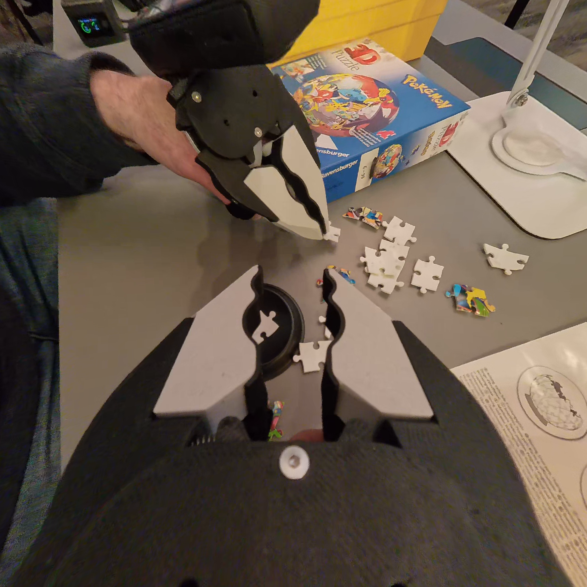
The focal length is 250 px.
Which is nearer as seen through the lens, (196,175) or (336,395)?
(336,395)

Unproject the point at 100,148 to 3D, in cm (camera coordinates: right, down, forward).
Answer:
(-16.6, -12.5, 21.2)

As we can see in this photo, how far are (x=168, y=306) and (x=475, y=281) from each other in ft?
0.954

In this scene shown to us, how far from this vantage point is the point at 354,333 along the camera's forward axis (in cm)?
8.7

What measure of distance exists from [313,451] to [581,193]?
1.332 feet

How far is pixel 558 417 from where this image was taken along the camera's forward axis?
0.184 m

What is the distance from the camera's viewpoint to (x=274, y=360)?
19.6cm

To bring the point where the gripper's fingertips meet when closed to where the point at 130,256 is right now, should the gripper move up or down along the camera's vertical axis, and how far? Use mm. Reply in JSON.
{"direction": "up", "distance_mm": 24}

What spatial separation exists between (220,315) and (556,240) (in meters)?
0.338

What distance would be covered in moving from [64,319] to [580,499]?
42.4 cm

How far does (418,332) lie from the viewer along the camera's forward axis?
21.5cm

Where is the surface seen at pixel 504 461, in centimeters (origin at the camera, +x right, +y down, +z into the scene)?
(4.6, 3.7, 5.4)

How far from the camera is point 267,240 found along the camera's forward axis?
26.1cm

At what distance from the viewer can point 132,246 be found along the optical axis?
262 millimetres

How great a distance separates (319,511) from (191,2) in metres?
0.173

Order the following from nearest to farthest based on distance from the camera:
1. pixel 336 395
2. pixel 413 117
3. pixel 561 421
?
pixel 336 395
pixel 561 421
pixel 413 117

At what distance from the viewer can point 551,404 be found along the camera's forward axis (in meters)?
0.187

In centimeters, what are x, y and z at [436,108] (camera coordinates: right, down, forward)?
(15.4, -19.9, 26.5)

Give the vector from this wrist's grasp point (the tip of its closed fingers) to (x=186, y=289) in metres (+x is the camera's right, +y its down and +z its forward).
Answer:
(-0.104, 0.011, 0.086)

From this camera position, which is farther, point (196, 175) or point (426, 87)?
point (426, 87)

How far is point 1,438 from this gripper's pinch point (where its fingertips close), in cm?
28.4

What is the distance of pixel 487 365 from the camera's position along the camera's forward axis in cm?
20.1

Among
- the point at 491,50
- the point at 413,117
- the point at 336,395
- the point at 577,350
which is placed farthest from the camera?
the point at 491,50

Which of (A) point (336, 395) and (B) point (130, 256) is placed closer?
(A) point (336, 395)

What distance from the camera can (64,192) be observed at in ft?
0.887

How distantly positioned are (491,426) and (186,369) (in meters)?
0.082

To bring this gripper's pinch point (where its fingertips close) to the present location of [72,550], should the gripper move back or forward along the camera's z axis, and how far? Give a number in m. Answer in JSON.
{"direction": "back", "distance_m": 0.114}
